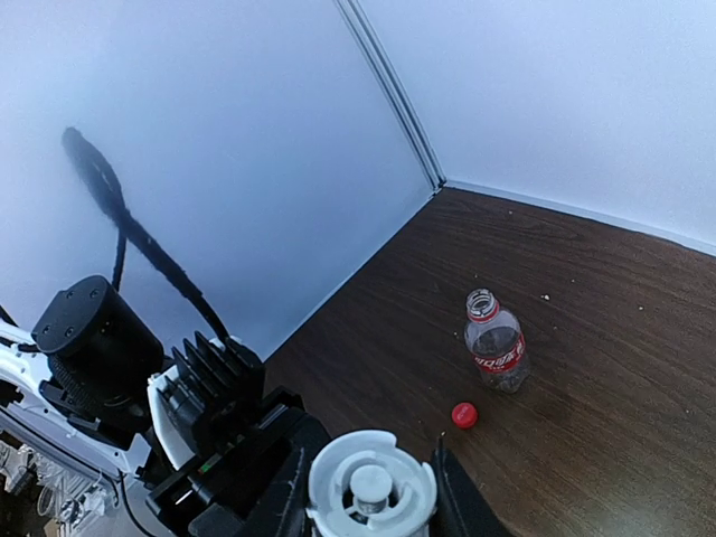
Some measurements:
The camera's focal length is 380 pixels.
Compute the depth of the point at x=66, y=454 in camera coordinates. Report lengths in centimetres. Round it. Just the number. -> 53
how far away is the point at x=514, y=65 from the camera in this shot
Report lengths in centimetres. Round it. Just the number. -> 49
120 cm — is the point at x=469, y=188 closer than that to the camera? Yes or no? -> Yes.
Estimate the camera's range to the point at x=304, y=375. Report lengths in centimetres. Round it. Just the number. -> 61
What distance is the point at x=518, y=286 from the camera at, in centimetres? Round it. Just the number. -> 53
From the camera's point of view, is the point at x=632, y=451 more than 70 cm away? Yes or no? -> No.
